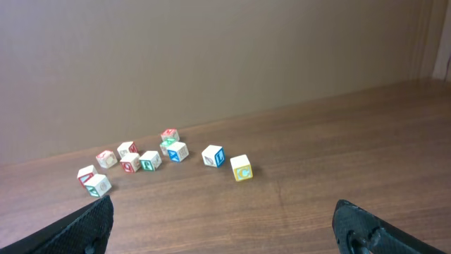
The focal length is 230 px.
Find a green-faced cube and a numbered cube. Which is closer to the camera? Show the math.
Green-faced cube: pixel (151, 159), depth ≈ 46.9 cm
Numbered cube: pixel (240, 162), depth ≈ 38.8 cm
Comparison: 38.8 < 46.9
Answer: numbered cube
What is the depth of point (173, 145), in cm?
49.5
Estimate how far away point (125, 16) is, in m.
0.517
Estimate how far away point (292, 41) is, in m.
0.555
